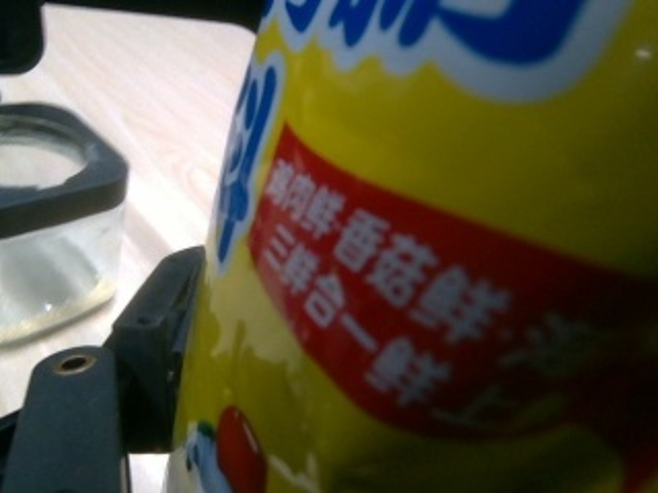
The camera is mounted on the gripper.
What's the distance to pixel (171, 111) from the camera position? Tell me briefly. Answer: Approximately 16.2 inches.
In terms of distance from the camera, does pixel (89, 231) exceed pixel (56, 190)? Answer: Yes
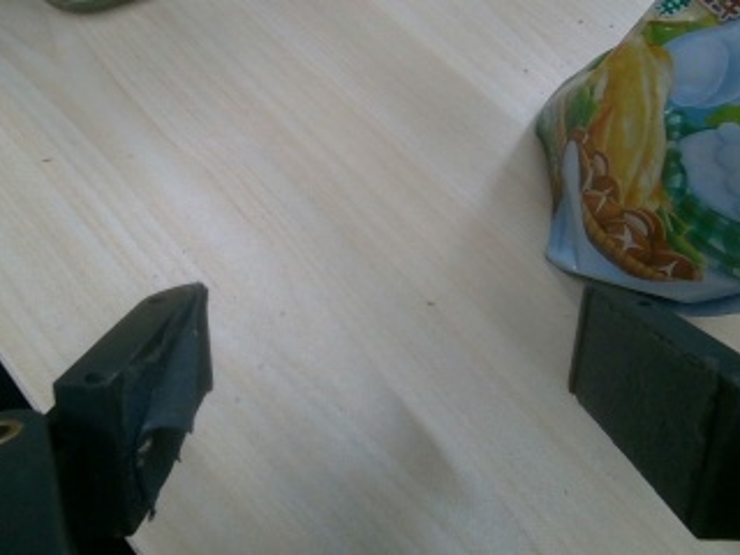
What's the distance to the pouch located at (690, 169) from the camera position? Tell me briefly. Answer: Approximately 5.2 inches.
In terms of distance from the camera, does pixel (586, 243) exceed pixel (373, 65)? Answer: No
